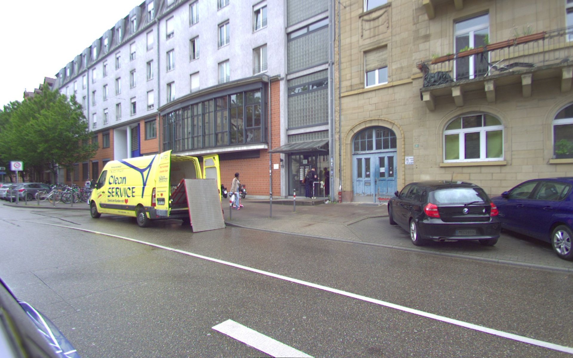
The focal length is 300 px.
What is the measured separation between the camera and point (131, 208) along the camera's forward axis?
10.5 metres

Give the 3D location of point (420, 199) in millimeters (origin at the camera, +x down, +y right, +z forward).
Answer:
(529, 3561, 7647)

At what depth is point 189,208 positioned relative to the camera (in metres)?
9.14

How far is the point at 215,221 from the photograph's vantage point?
9.72 metres

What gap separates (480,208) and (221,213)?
7.24 m

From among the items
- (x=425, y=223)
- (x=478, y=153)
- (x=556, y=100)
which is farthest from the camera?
(x=478, y=153)

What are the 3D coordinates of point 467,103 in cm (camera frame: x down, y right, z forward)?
(-277, 711, 1139)

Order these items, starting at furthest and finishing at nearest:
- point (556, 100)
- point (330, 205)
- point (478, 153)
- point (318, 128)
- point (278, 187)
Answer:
1. point (278, 187)
2. point (318, 128)
3. point (330, 205)
4. point (478, 153)
5. point (556, 100)

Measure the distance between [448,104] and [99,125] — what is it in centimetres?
3803

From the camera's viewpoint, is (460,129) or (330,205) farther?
(330,205)

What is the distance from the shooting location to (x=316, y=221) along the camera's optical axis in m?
10.3

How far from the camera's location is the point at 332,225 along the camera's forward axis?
9.57 meters

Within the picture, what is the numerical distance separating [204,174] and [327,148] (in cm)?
746

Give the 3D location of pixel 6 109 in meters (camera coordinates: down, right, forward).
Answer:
(-10.28, -42.75, 46.18)

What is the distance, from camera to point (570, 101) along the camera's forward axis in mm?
9650

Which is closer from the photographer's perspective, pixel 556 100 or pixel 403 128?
pixel 556 100

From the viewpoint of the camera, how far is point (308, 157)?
19.0m

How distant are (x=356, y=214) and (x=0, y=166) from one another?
203 feet

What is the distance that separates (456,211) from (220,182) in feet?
24.2

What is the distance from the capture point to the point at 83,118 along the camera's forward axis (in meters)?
33.6

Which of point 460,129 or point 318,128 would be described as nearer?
point 460,129

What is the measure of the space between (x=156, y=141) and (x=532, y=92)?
26564mm

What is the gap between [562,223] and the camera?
5.71m
